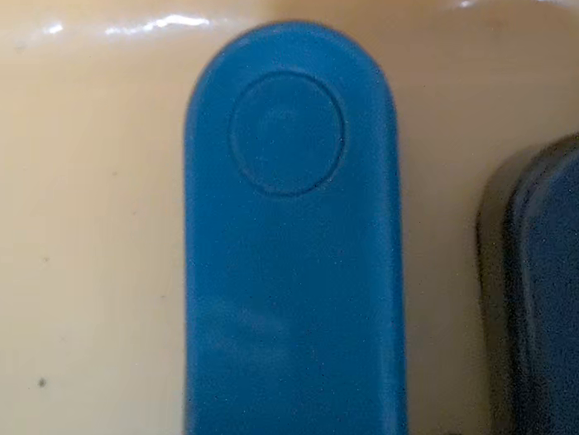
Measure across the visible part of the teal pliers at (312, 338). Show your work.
Physical size ≈ 2.9 cm
Edges: (186, 338), (404, 338)
Size in pixels = 404 - 186 = 218 px
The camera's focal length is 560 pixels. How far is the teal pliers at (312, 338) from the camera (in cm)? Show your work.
Distance = focal length * physical size / size in pixels = 560 * 2.9 / 218 = 7.4 cm
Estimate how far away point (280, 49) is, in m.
0.08
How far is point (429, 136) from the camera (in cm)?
10.1
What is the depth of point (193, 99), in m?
0.08
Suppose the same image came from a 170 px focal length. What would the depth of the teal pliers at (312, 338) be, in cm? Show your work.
Distance = focal length * physical size / size in pixels = 170 * 2.9 / 218 = 2.3 cm
